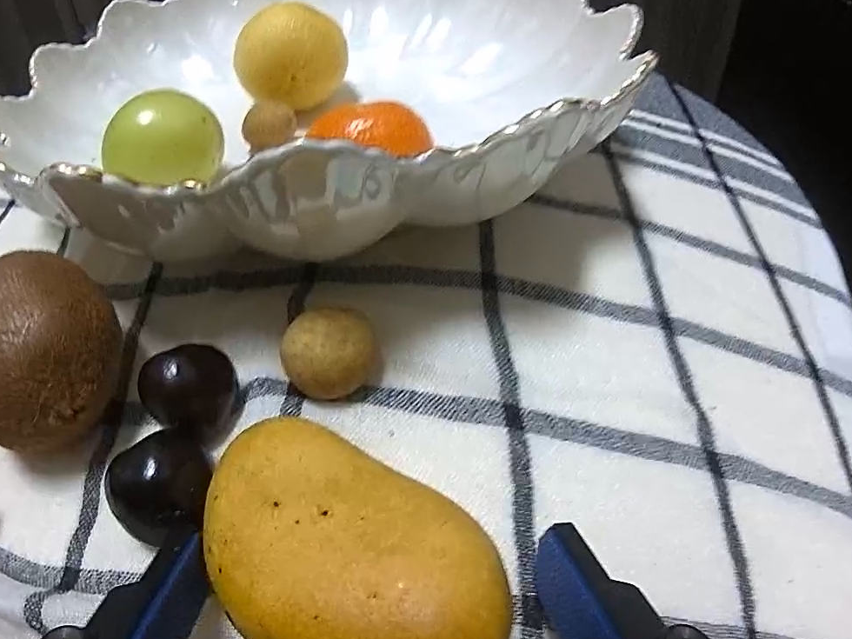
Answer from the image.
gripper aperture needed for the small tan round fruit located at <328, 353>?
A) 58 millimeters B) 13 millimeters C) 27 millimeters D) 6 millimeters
C) 27 millimeters
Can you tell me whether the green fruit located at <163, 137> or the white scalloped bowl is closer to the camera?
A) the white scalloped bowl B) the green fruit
A) the white scalloped bowl
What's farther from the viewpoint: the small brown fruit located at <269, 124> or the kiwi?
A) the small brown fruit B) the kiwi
A) the small brown fruit
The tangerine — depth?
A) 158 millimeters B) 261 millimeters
A) 158 millimeters
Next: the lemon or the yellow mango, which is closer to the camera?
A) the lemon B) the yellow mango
B) the yellow mango
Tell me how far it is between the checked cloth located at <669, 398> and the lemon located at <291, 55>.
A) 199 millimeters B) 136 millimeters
A) 199 millimeters
